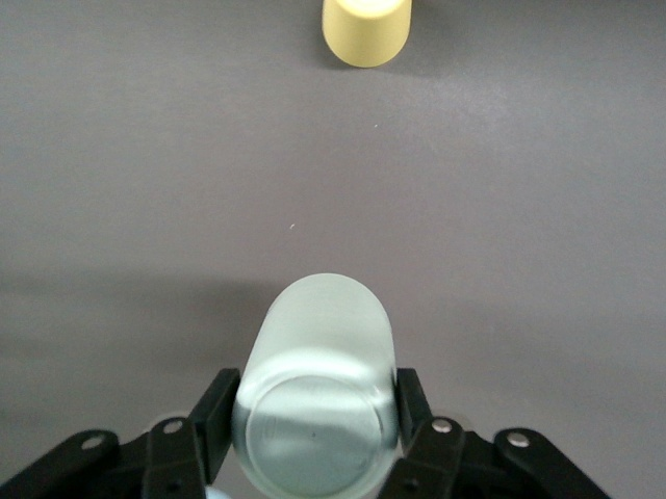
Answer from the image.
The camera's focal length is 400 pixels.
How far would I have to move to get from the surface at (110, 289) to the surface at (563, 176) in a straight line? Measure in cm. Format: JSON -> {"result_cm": 44.6}
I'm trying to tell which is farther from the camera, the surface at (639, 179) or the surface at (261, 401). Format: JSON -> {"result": "surface at (639, 179)"}
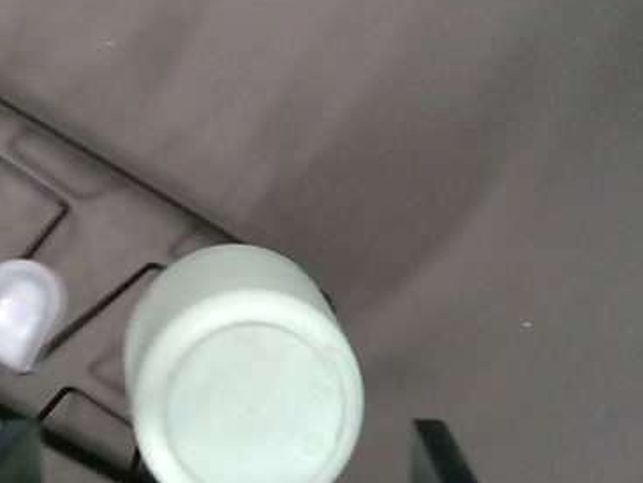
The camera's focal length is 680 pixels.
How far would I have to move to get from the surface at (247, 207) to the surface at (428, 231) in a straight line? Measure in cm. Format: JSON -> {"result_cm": 8.7}
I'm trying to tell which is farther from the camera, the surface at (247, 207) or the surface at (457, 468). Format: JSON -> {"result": "surface at (247, 207)"}
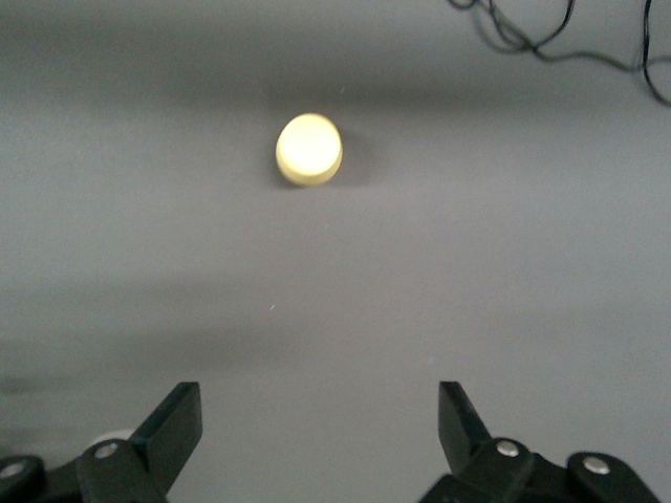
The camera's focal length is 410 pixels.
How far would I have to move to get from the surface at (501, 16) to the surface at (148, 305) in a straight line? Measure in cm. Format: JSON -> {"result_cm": 53.8}
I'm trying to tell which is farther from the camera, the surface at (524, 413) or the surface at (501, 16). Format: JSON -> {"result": "surface at (524, 413)"}
